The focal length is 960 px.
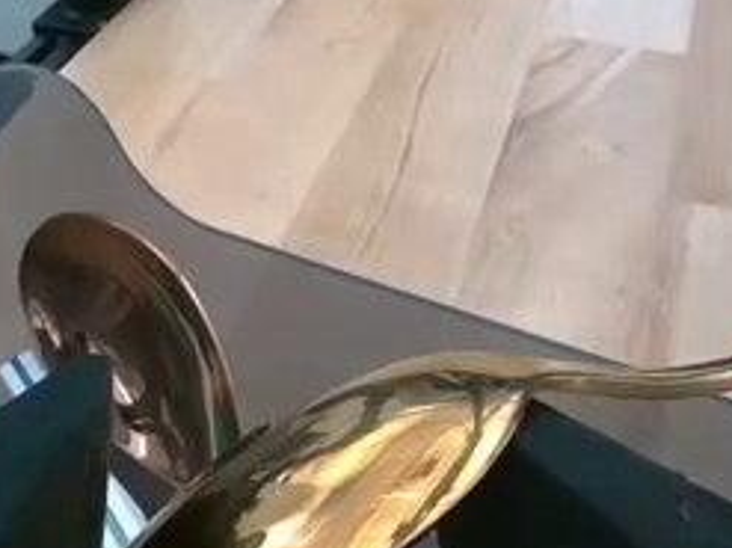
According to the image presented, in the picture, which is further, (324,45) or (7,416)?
(324,45)

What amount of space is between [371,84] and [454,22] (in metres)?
0.046

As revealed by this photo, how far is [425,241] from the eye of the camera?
0.780ft

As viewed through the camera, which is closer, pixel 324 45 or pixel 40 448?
pixel 40 448

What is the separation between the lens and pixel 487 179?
0.844ft

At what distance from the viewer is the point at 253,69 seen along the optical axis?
0.930 ft

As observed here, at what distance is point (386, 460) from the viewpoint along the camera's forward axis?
0.309ft

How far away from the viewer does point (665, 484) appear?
79 mm

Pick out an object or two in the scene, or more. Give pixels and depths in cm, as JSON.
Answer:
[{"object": "spoon", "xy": [366, 463], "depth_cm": 9.4}]

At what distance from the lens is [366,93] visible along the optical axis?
0.917 ft

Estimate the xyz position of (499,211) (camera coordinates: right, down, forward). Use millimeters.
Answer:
(32, -16, 248)

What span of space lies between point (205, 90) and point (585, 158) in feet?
0.348

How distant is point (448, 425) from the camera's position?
97 mm

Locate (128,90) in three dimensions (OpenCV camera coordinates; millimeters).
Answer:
(-69, -54, 272)

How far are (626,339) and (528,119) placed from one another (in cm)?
7.9

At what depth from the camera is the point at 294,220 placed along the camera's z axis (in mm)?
238

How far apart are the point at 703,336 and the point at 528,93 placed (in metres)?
0.093
